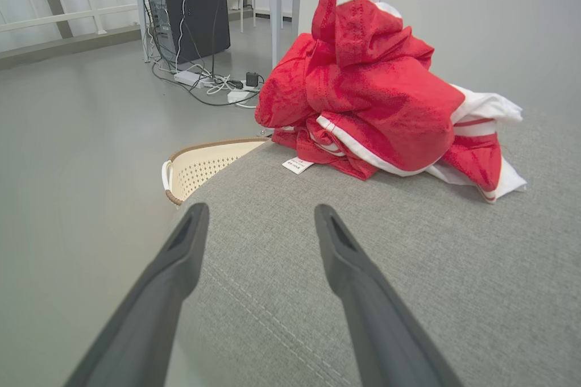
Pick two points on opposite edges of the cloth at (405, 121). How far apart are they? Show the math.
Physical span ≈ 23.1 cm
Edge pixels: (291, 47), (511, 190)
Apparent span = √((511 − 291)² + (190 − 47)²) = 262 px
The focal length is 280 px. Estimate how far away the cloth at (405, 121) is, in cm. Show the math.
Distance = focal length × physical span / apparent span = 280 × 23.1 / 262 = 24.7 cm
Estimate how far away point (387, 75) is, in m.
0.22
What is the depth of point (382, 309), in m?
0.06
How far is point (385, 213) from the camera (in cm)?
22.0
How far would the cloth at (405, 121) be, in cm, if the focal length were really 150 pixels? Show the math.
Distance = focal length × physical span / apparent span = 150 × 23.1 / 262 = 13.2 cm
